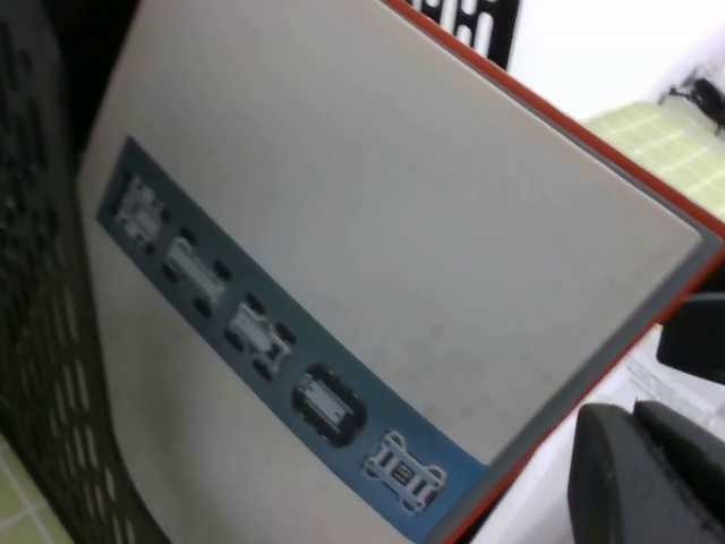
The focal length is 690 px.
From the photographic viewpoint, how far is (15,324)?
11.55 inches

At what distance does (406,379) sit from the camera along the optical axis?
8.92 inches

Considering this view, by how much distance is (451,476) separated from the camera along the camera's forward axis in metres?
0.226

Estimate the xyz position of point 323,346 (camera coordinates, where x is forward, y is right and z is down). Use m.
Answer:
(0.241, -0.014, 0.024)

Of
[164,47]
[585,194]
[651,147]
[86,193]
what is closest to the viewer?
[585,194]

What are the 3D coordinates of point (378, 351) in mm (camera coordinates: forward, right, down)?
(230, 5, 25)

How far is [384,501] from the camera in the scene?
0.240 m

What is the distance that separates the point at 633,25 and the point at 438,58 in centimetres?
62.0

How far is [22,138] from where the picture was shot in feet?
0.708

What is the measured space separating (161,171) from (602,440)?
8.45 inches

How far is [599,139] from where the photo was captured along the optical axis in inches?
7.65

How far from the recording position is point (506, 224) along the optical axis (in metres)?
0.202

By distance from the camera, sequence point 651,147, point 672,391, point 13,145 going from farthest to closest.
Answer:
point 651,147 → point 672,391 → point 13,145

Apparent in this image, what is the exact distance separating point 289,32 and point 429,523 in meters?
0.171

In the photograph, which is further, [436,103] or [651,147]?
[651,147]

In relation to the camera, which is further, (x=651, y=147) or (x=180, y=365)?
(x=651, y=147)

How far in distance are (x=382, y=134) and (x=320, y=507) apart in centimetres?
13.7

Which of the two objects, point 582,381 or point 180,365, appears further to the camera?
point 180,365

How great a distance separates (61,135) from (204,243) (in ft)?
0.251

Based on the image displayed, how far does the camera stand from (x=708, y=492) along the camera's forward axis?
86 millimetres

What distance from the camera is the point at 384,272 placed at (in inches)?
8.82

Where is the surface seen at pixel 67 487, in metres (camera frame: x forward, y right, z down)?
(0.330, -0.141, 0.100)

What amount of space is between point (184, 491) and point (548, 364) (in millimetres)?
174
